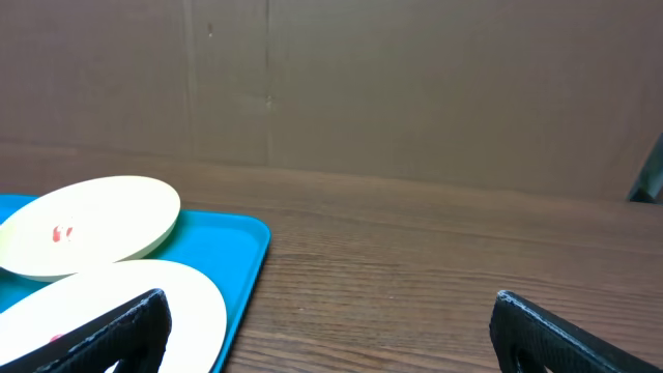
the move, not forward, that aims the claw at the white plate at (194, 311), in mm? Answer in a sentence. 121 mm left and 156 mm down should do it.
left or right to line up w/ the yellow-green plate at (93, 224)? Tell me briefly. Confirmed: left.
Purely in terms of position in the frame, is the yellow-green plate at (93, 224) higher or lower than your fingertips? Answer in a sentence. The yellow-green plate at (93, 224) is higher in the frame.
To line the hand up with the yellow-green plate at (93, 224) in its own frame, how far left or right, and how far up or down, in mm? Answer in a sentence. To line the gripper up with the yellow-green plate at (93, 224) in its own frame, it should move 295 mm left and 146 mm down.
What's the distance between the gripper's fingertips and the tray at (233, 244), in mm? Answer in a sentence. That's about 341 mm.
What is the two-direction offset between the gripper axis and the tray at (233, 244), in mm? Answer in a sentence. The in-plane displacement from the gripper axis to the tray at (233, 244) amounts to 119 mm left and 166 mm down.
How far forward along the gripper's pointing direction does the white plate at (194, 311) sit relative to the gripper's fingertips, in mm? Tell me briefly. Roughly 153 mm.
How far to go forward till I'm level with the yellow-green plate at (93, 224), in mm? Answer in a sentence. That'd be 284 mm.
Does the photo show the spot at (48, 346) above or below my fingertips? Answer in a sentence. The spot at (48, 346) appears below the fingertips in the photo.
